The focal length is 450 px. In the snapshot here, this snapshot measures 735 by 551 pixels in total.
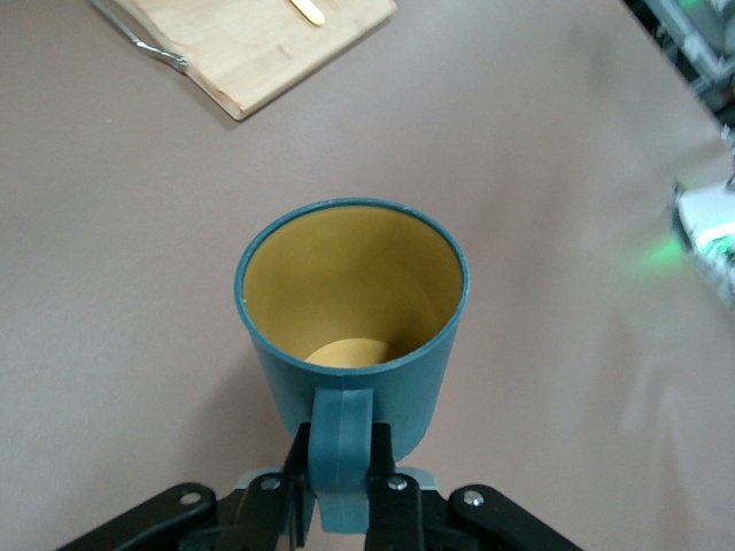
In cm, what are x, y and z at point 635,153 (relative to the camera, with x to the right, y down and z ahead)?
(53.4, -25.7, 89.2)

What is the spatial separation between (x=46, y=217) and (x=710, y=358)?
920 mm

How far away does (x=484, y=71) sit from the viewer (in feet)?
2.231

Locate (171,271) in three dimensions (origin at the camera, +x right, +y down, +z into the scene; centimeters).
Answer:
(-14.7, -0.7, 32.7)

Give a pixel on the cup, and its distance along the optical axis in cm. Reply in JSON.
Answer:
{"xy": [351, 308], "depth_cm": 21.2}

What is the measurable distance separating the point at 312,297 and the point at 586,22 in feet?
3.754

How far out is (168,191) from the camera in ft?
1.140

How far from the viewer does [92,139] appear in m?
0.330

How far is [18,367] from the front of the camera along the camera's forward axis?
0.261m

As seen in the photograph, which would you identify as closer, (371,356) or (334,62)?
(371,356)

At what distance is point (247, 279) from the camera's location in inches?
5.93

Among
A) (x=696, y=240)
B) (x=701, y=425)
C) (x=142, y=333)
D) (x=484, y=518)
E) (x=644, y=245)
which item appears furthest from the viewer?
(x=696, y=240)

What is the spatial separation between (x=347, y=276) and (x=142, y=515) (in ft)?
0.389

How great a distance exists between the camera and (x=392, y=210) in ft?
0.573

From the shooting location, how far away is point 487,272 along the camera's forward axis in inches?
20.26

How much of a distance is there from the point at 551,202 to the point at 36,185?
60.3 cm

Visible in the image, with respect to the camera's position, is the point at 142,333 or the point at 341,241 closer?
the point at 341,241

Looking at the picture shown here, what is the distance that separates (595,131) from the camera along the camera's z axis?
82.4cm
